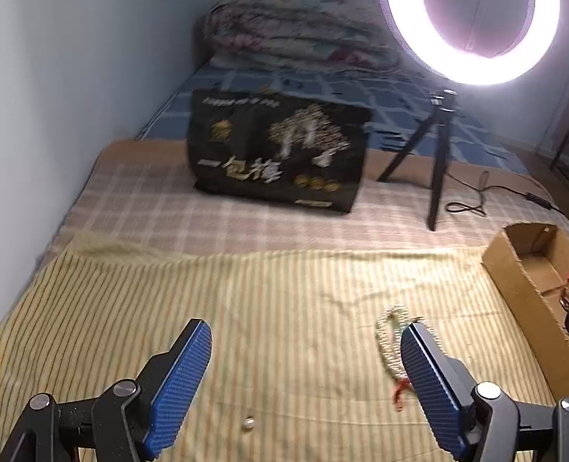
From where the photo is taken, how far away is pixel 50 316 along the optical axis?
0.262 metres

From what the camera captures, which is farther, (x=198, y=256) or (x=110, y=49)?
(x=110, y=49)

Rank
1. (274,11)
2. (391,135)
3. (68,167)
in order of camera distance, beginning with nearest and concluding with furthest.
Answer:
1. (68,167)
2. (391,135)
3. (274,11)

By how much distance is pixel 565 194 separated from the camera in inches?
51.42

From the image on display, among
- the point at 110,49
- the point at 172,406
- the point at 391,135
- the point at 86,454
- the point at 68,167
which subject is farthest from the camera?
the point at 391,135

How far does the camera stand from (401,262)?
0.369 meters

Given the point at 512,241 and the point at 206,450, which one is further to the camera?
the point at 512,241

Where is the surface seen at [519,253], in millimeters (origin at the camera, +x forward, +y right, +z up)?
(387, 359, -32)

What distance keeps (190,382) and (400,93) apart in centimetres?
112.9

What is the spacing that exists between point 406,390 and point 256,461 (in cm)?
15.0

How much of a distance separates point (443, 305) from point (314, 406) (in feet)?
0.630

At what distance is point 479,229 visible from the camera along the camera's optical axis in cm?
43.8

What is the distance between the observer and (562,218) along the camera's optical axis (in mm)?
496

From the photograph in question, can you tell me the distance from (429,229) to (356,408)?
29.0 centimetres

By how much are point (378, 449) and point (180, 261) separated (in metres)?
0.276

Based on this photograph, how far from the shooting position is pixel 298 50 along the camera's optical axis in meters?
0.968

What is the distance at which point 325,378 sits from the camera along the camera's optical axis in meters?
0.262

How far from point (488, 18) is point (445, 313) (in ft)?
1.234

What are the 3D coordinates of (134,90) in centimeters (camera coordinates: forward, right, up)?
(58.0, -32.4, 30.4)

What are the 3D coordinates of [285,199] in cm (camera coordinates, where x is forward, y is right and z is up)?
(42.7, 0.1, 4.3)

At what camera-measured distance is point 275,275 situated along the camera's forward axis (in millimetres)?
343

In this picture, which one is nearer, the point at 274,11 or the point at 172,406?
the point at 172,406

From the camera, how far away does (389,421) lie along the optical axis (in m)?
0.229
